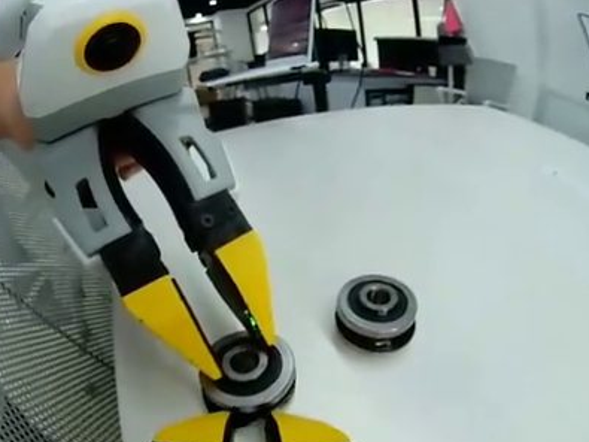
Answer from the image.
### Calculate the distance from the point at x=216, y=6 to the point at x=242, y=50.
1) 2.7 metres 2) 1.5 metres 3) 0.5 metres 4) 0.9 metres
4) 0.9 metres

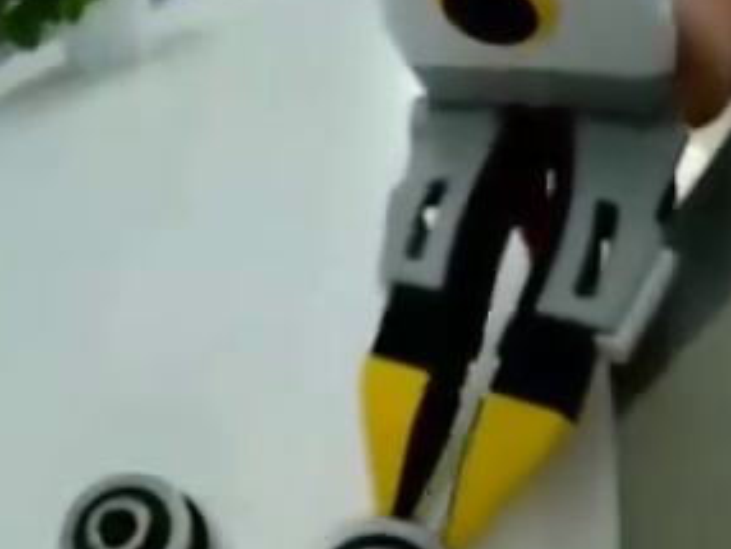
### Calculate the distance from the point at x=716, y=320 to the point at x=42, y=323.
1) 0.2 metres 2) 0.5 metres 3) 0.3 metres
3) 0.3 metres

